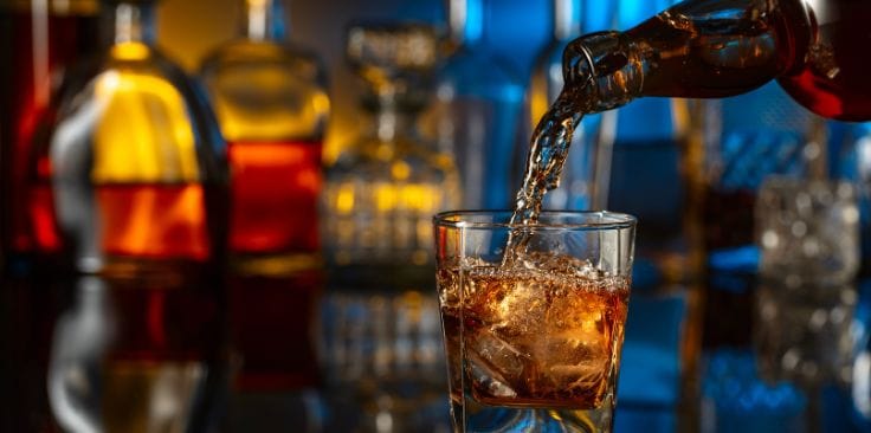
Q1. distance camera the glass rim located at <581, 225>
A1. 844 millimeters

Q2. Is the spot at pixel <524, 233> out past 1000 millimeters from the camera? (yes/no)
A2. no

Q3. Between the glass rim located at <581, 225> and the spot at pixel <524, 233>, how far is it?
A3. 23 millimeters

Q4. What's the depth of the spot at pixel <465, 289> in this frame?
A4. 853 millimeters

